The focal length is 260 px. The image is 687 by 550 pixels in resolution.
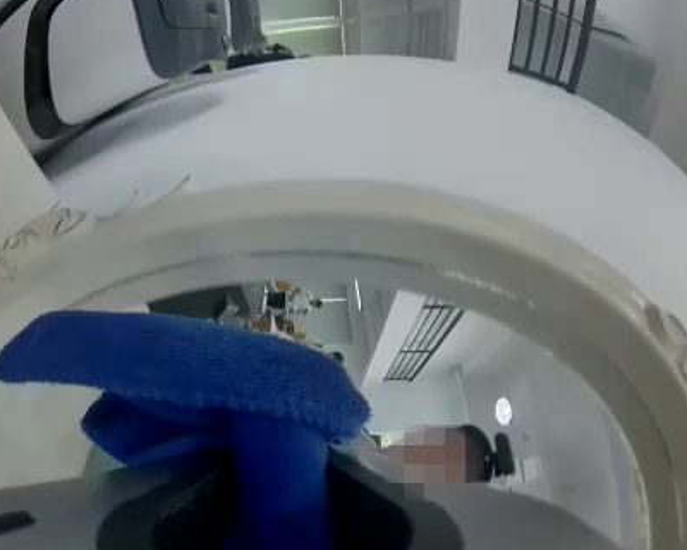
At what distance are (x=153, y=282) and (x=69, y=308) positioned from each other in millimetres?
82

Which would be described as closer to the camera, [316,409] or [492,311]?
[316,409]

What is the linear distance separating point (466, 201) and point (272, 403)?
173 millimetres

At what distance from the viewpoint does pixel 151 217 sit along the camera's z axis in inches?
6.26

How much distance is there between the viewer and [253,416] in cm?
7.2

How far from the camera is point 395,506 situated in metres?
0.055

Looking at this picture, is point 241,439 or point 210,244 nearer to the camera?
point 241,439

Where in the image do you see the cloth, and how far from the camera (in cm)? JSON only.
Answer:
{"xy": [188, 368], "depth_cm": 6.5}

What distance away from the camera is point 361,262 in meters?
0.184

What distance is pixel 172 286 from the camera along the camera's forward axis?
7.00 inches

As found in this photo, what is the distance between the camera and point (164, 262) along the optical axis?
164 millimetres

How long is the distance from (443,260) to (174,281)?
196 mm

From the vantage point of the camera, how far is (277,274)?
0.192 metres

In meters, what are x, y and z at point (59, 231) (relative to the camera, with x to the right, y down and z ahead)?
(-0.301, -0.064, 0.182)

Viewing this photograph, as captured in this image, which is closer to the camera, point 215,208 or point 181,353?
point 181,353

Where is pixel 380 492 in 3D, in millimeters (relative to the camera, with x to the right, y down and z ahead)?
(14, 61, 61)

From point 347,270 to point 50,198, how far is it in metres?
0.603

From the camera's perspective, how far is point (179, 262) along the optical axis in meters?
0.168
